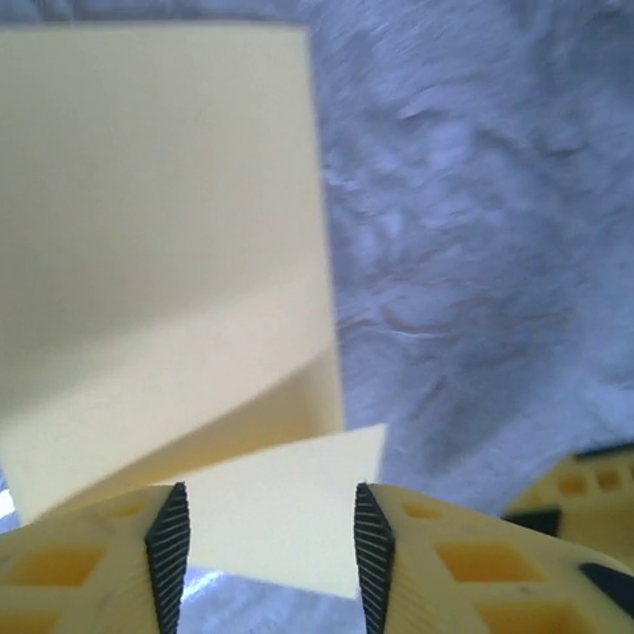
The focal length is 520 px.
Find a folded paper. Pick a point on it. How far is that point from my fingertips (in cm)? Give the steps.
Where the fingertips would meet: at (271, 512), depth ≈ 9.3 cm
Folded paper: at (138, 238), depth ≈ 11.7 cm
Forward = object depth - fingertip depth = 11.7 - 9.3 = 2.4 cm
Right of the fingertips ≈ -3.0 cm
Down from the fingertips ≈ -5.3 cm
Distance = √(forward² + right² + down²) = √(2.4² + (-3.0)² + (-5.3)²) = 6.5 cm
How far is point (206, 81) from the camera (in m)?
0.119
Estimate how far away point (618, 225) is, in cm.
27.1
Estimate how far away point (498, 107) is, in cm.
18.7
